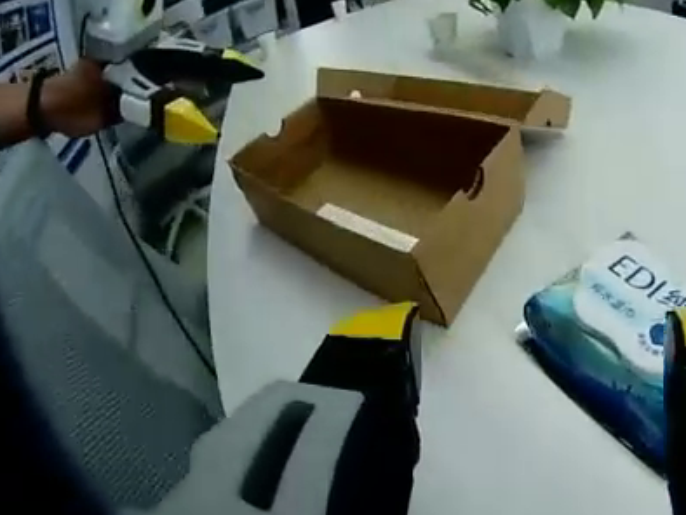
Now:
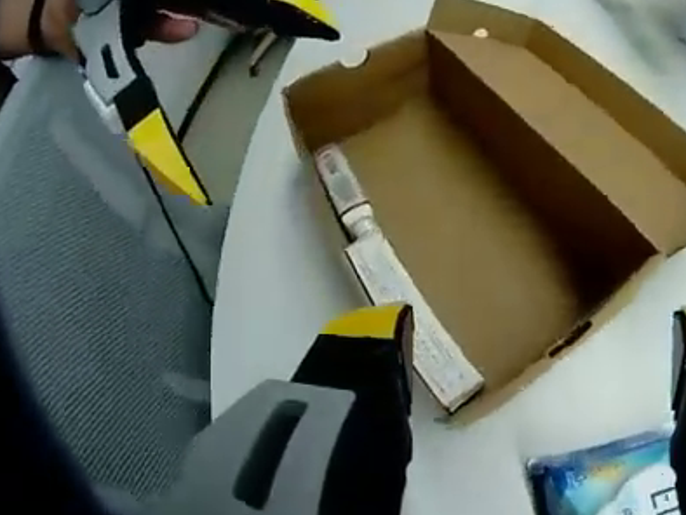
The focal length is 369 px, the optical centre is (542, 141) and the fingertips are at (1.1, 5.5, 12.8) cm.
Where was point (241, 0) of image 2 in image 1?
[204, 64]
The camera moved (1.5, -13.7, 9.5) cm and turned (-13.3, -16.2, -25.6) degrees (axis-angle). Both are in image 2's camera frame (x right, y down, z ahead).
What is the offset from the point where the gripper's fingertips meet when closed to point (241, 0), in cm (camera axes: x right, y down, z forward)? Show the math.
Same point in image 1: (204, 64)
Lens distortion: too large to triangulate
Depth: about 13.9 cm
Right of the camera: about -16.4 cm
Down from the camera: about -7.7 cm
From the fingertips = (right, down, depth) - fingertips = (-16.4, -7.7, 13.9) - (1.1, 5.5, 12.8) = (-17.5, -13.2, 1.1) cm
Would the fingertips close on that exact spot? no
